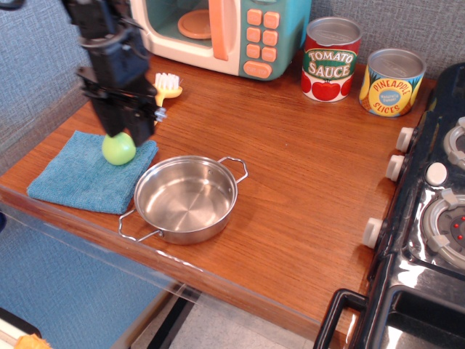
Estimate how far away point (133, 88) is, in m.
0.40
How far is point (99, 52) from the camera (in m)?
0.38
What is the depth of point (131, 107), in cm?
40.3
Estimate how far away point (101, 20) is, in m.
0.36
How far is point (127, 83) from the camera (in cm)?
40.5
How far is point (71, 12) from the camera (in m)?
0.37
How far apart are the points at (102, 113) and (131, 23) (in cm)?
9.3
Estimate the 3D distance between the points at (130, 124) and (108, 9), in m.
0.10
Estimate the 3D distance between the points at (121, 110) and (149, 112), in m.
0.07
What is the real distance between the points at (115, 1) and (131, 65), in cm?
6.1
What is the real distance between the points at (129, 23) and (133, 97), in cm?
6.6
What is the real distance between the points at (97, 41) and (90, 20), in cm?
1.7
